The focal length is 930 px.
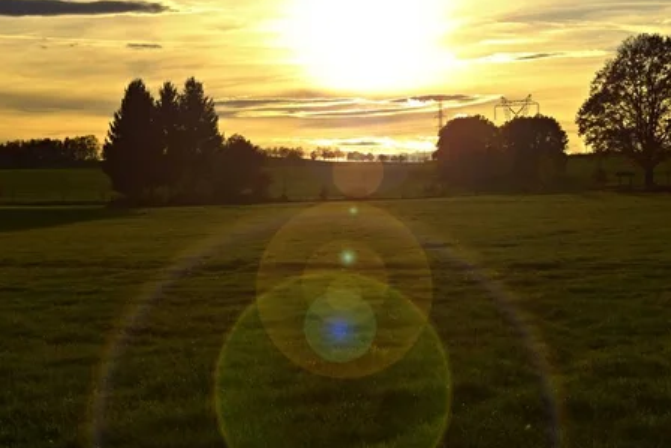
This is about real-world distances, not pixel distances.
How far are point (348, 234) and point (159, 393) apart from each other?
36.1m

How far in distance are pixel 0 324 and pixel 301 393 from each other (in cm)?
998

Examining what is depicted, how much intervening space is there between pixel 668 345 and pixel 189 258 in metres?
23.8

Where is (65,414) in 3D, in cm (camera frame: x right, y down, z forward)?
(-345, 243, 1198)

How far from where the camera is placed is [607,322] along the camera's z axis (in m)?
18.5

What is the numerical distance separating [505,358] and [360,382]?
2.85 m

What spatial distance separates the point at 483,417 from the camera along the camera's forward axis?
36.9 feet

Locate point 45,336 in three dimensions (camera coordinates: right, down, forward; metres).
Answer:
(-5.70, 2.21, 18.44)

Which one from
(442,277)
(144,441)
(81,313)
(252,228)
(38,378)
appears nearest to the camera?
(144,441)

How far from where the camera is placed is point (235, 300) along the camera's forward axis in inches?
929

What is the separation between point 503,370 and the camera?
13915 mm

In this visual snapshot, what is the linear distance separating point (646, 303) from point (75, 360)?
12695 mm

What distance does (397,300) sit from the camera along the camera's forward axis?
23.0m

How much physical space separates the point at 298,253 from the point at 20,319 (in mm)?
18234

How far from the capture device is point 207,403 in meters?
12.3

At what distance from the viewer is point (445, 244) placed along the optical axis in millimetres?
40810

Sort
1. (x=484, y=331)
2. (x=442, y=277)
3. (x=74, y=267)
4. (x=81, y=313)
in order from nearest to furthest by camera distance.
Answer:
(x=484, y=331) < (x=81, y=313) < (x=442, y=277) < (x=74, y=267)

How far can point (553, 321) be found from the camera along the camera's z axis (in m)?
19.1

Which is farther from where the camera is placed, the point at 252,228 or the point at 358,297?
the point at 252,228

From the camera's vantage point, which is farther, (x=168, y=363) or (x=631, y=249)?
(x=631, y=249)

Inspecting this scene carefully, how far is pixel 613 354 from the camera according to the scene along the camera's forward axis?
49.4 feet

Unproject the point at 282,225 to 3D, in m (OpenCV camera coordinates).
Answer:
(-3.38, 0.10, 59.24)

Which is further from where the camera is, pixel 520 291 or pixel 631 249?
pixel 631 249
